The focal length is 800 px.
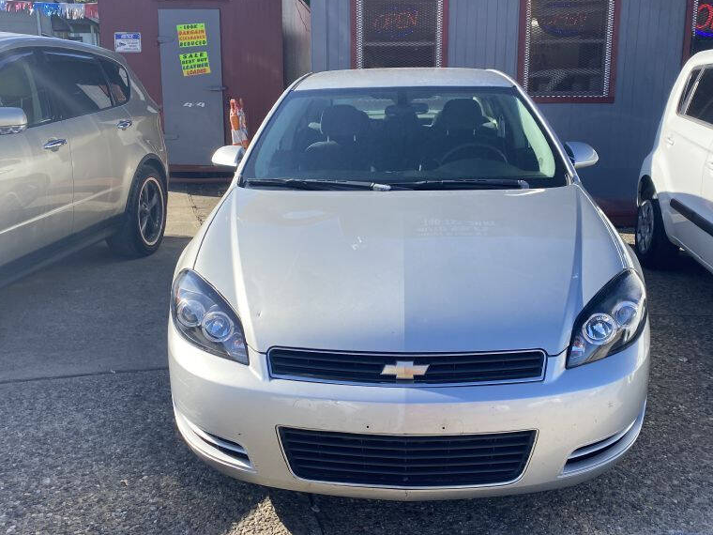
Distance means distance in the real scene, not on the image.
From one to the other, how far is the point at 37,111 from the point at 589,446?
415 centimetres

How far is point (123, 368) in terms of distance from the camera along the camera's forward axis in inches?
171

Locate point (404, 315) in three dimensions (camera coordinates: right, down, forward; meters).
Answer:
(0.16, 0.16, 2.67)

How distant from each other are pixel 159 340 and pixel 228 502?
188cm

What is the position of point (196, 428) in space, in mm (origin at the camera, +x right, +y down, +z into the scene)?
(-564, 568, 2834)

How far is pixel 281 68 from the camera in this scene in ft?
33.3

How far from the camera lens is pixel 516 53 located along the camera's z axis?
8697mm

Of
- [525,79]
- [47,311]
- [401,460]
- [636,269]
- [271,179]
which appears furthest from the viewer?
[525,79]

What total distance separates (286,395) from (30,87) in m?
3.58

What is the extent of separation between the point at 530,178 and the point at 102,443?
231cm

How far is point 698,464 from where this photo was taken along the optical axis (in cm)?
332

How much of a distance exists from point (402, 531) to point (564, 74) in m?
6.94

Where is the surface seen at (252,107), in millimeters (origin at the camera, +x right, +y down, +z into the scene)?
(-1316, -2031, 10187)

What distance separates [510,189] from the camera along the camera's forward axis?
3.72 m

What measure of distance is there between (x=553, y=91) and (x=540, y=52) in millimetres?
446

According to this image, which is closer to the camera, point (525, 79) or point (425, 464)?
point (425, 464)

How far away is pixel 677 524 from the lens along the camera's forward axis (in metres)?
2.91

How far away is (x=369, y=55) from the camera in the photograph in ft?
29.2

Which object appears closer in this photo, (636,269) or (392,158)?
(636,269)

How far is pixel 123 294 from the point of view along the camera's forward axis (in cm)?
569

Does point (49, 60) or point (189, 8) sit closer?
point (49, 60)

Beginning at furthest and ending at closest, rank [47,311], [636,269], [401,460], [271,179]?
[47,311] → [271,179] → [636,269] → [401,460]

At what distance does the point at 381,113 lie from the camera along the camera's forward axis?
4212 mm
